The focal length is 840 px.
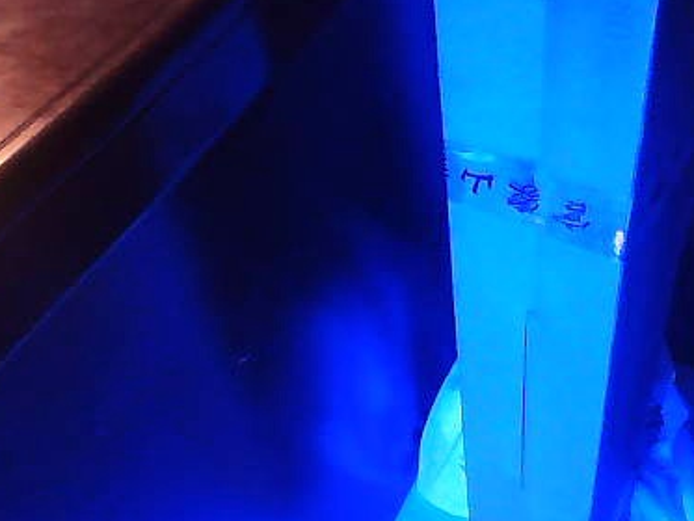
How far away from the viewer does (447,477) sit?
0.957 m

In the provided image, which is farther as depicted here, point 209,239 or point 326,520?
point 326,520

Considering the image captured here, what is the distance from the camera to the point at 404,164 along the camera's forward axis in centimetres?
76.9

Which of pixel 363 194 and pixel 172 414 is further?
pixel 363 194

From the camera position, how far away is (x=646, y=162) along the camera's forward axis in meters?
0.430

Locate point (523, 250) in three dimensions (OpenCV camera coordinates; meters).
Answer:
(0.107, -0.006, 0.505)

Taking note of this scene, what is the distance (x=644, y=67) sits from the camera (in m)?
0.378

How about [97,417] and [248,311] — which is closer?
[97,417]

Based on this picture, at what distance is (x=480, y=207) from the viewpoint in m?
0.501

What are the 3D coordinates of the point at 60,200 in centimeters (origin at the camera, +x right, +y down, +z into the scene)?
(-10.6, -2.3, 32.2)

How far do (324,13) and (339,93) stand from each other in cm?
17.7

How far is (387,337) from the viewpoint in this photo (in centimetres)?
83.9

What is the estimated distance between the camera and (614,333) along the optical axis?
0.513 m

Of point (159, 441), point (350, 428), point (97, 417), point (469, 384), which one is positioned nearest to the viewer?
point (97, 417)

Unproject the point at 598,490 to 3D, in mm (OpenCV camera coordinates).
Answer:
(198, 181, 666)

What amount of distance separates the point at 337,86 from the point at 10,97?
31.3cm

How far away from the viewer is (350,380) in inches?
30.83

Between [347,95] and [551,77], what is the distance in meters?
0.249

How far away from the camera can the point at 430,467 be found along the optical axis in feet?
3.203

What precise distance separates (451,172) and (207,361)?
0.668 ft

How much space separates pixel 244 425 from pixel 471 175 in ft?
0.866

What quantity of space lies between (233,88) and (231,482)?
33.9 centimetres

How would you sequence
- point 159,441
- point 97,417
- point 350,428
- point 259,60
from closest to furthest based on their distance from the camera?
point 259,60
point 97,417
point 159,441
point 350,428
